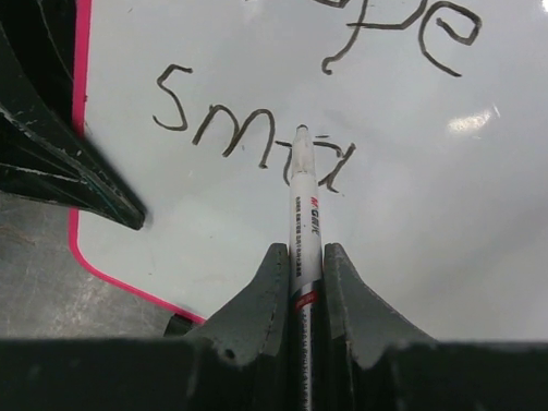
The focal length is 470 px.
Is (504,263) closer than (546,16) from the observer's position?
No

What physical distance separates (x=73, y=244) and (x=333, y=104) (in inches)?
7.94

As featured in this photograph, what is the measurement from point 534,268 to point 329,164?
111 mm

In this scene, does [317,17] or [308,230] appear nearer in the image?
[308,230]

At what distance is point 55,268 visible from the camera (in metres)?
0.34

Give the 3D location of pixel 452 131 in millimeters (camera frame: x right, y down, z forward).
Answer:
(74, -31, 188)

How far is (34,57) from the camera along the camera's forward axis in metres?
0.23

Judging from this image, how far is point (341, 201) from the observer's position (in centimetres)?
22.6

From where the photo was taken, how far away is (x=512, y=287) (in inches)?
8.92

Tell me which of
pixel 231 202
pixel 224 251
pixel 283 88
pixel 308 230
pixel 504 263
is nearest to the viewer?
pixel 308 230

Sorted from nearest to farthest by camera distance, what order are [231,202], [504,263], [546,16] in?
1. [546,16]
2. [504,263]
3. [231,202]

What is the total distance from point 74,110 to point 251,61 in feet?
0.33

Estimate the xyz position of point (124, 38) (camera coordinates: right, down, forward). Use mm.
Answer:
(-64, -72, 207)

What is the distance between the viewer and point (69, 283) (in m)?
0.34

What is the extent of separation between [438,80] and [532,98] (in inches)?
1.42

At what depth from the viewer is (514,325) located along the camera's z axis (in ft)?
0.79

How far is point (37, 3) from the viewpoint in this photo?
0.696 ft

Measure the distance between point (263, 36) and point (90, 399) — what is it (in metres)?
0.18

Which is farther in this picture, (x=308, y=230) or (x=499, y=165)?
(x=499, y=165)

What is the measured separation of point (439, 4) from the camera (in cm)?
16.1

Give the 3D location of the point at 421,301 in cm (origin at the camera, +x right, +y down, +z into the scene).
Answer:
(8.1, 5.2, 25.2)

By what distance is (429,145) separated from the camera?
0.19 meters

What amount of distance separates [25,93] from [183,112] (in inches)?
2.73
